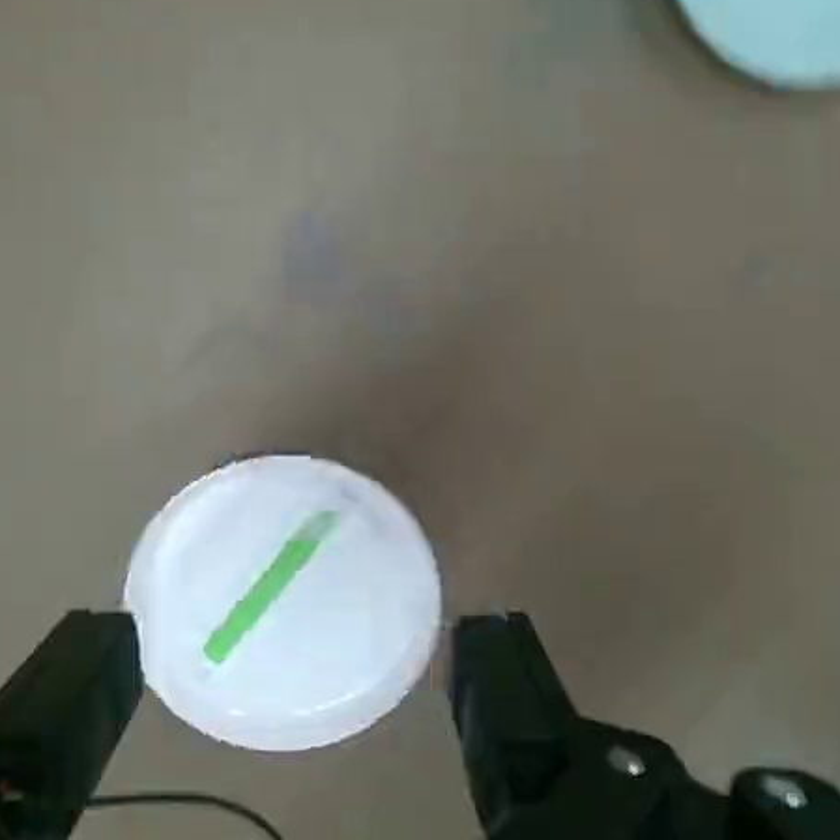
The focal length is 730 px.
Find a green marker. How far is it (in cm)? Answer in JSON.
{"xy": [270, 588], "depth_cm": 43.2}
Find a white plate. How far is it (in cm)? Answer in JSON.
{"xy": [367, 616], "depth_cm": 43.7}
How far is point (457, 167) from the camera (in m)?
0.419
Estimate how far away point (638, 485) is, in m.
0.448
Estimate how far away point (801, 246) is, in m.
0.436
